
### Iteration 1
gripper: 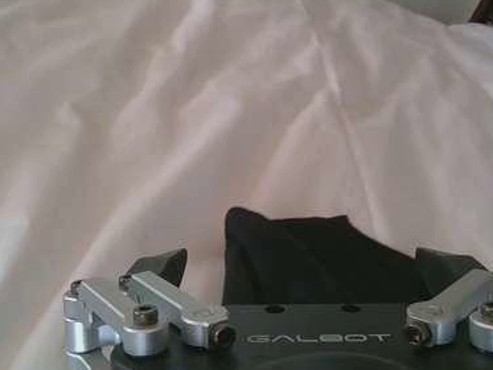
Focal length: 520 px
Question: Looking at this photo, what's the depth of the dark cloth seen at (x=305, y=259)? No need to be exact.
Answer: From the lens, the dark cloth seen at (x=305, y=259) is about 312 mm away.

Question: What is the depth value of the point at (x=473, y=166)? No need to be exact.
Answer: Relative to the camera, the point at (x=473, y=166) sits at a depth of 573 mm.

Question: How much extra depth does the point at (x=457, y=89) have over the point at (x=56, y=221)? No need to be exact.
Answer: The offset in depth of the point at (x=457, y=89) relative to the point at (x=56, y=221) is 525 mm.


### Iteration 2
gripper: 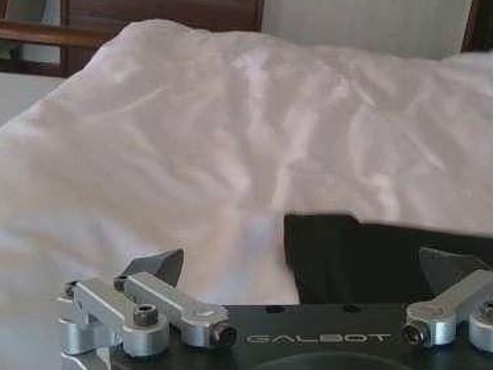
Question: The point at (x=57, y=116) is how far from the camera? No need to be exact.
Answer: Measured from the camera, the point at (x=57, y=116) is 524 mm away.

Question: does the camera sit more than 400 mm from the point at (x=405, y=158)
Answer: yes

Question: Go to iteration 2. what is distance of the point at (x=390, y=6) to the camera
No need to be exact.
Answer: Looking through the camera, the point at (x=390, y=6) is about 3561 mm away.

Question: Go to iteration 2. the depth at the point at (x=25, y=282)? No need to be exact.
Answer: Measured from the camera, the point at (x=25, y=282) is 278 mm away.

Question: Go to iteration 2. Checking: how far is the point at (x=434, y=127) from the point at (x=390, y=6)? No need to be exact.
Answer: The distance of the point at (x=434, y=127) from the point at (x=390, y=6) is about 3139 mm.

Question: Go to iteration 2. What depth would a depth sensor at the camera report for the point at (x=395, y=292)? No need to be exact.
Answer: Seen from the camera, the point at (x=395, y=292) lies at a depth of 308 mm.

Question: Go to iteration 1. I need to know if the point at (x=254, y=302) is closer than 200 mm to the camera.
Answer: no

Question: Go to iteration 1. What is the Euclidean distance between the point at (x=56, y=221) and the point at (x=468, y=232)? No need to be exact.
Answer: A straight line from the point at (x=56, y=221) to the point at (x=468, y=232) would be 335 mm long.

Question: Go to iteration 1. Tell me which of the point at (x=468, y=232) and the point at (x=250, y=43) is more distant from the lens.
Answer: Between the point at (x=250, y=43) and the point at (x=468, y=232), the one that lies farther from the camera is the point at (x=250, y=43).

